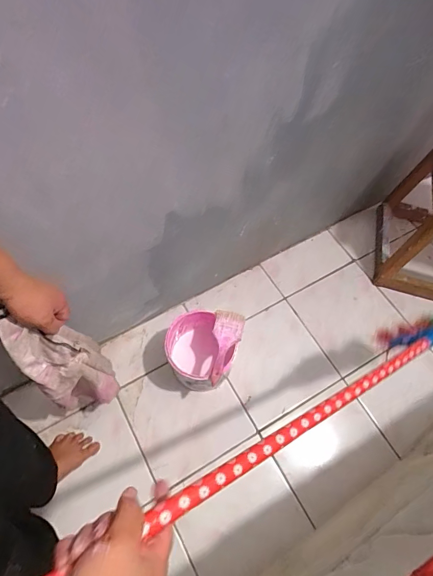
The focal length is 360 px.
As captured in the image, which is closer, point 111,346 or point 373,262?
point 111,346

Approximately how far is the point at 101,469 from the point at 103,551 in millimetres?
682

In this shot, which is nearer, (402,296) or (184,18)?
(184,18)

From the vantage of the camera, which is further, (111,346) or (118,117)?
(111,346)

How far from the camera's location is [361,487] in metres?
0.868

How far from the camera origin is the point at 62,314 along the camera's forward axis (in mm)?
495

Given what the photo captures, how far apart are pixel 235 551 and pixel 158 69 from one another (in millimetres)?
952

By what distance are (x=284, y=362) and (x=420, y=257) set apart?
632 millimetres

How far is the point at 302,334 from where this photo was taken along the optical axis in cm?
104.6

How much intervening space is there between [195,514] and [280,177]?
2.656ft

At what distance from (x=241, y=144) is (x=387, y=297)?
76.2cm

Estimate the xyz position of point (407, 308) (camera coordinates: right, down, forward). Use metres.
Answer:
(0.573, 0.060, 1.083)

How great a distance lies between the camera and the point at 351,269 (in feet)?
3.814

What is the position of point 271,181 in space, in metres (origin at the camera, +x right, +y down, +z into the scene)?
(0.126, -0.243, 0.821)

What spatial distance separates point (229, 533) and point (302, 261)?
804 millimetres

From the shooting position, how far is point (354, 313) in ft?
3.620

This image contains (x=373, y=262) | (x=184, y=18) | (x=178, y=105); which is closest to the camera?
(x=184, y=18)

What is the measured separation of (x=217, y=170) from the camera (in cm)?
61.6

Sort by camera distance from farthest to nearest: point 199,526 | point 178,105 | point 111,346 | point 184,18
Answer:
point 111,346 → point 199,526 → point 178,105 → point 184,18

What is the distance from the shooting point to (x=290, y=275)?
48.28 inches

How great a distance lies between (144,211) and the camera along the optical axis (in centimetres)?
63.2

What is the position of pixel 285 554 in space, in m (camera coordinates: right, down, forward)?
(0.150, 0.583, 0.790)

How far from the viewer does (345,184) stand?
1.055m
